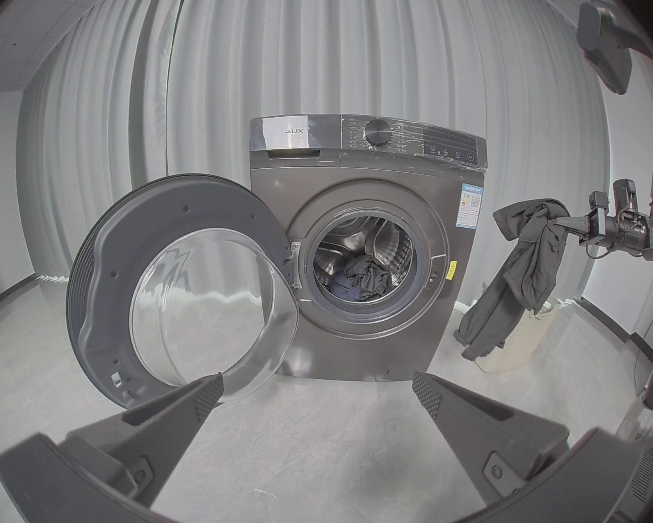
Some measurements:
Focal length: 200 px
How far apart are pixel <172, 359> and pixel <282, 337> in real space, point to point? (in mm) 214 millimeters
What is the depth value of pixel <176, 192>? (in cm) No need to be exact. 22 centimeters
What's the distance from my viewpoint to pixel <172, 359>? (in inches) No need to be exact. 10 inches
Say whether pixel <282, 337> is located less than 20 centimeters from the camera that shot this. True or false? false
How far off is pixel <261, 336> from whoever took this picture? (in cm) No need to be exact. 43 centimeters
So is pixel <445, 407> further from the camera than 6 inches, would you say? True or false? false
